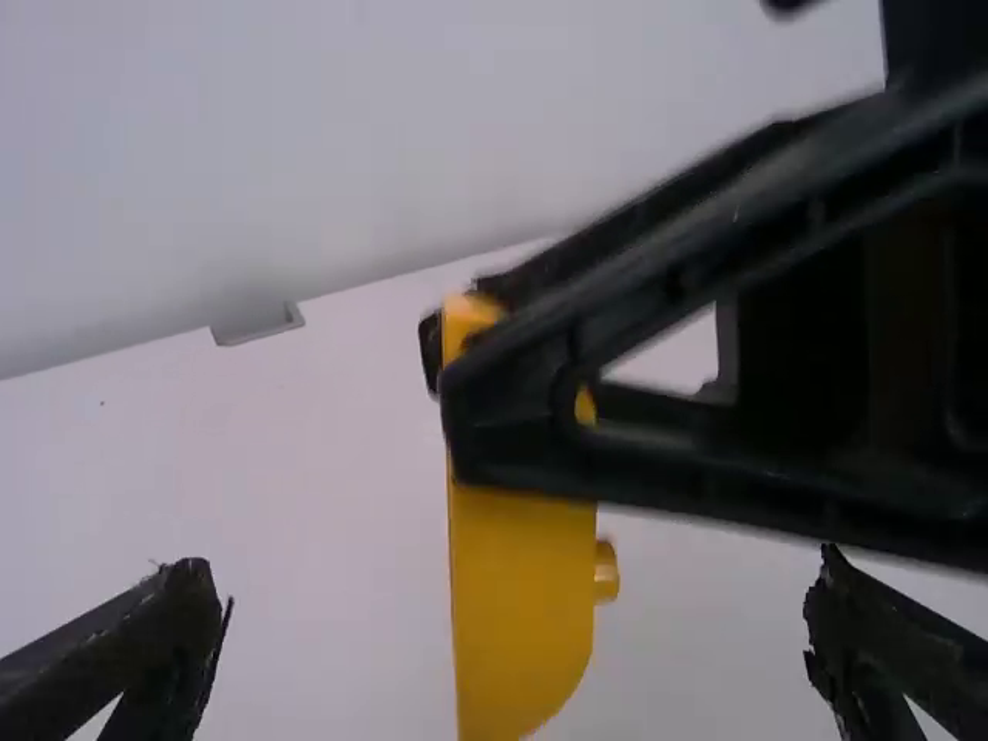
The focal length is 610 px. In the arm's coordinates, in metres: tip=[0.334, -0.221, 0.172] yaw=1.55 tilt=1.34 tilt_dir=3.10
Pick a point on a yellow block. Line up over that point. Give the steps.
Yellow block: pixel (524, 619)
Spot straight below the gripper: (510, 595)
Offset right in the image ≈ 0.002 m
Offset up in the image ≈ -0.006 m
Image right, in the arm's axes = (cos(yaw), sin(yaw)) = (cos(1.55), sin(1.55)) = (0.021, 1.000)
Image up, in the arm's axes = (-sin(yaw), cos(yaw)) = (-1.000, 0.021)
Move = offset right · image right + offset up · image up = 0.002 · (0.021, 1.000) + (-0.006) · (-1.000, 0.021) = (0.006, 0.002) m
Target = tip + move = (0.334, -0.221) + (0.006, 0.002) = (0.340, -0.219) m
Distance to move = √(0.006² + 0.002²) = 0.006 m
Lined up already (within 0.02 m)? 0.006 < 0.02, so yes
